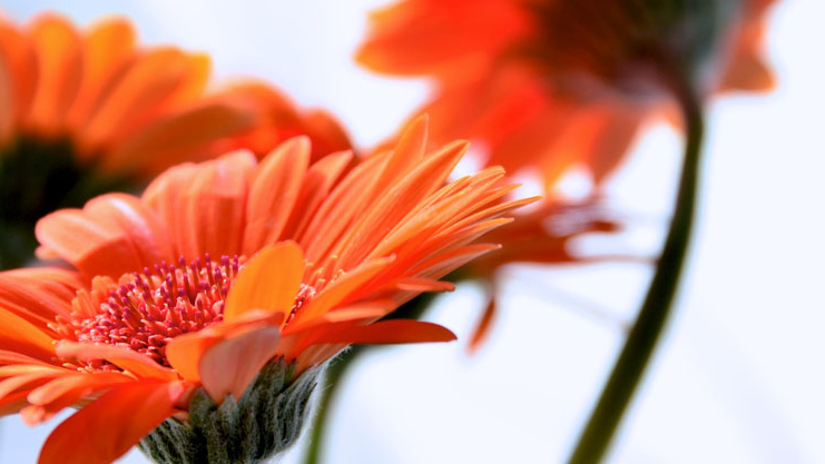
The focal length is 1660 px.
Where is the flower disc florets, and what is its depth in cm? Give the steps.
Position in the image: (159, 305)
Endpoints: (72, 338), (239, 267)
Size in the image = sqrt((239 - 72)^2 + (338 - 267)^2) = 181 px
Physical size: about 2.7 cm
Distance from the camera = focal length * physical size / size in the image = 1660 * 2.7 / 181 = 24.8 cm
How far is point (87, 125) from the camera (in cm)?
30.8
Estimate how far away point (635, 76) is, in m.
0.319
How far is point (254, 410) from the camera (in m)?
0.210
